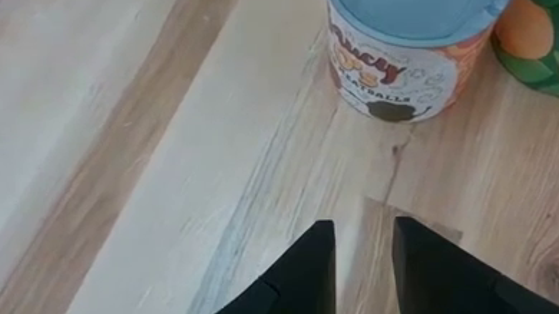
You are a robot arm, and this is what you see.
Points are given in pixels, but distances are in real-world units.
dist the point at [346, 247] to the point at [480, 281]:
111 mm
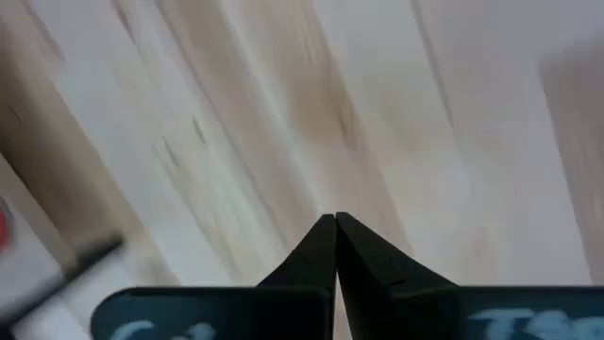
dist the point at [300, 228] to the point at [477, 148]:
112 mm
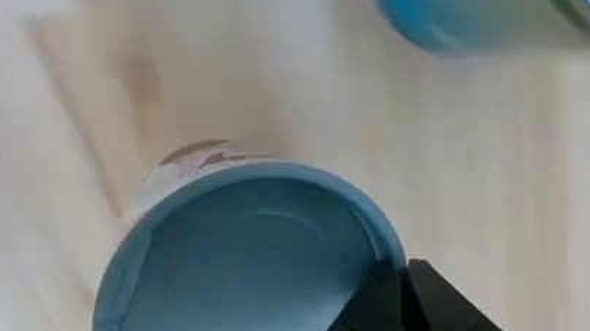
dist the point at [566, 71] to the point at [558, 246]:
76 mm
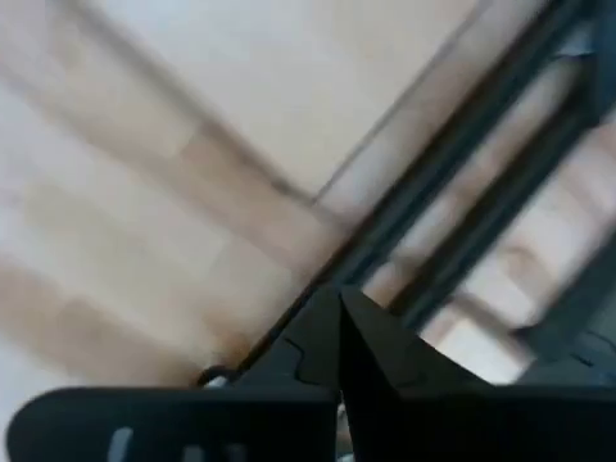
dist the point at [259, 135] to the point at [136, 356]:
144 mm
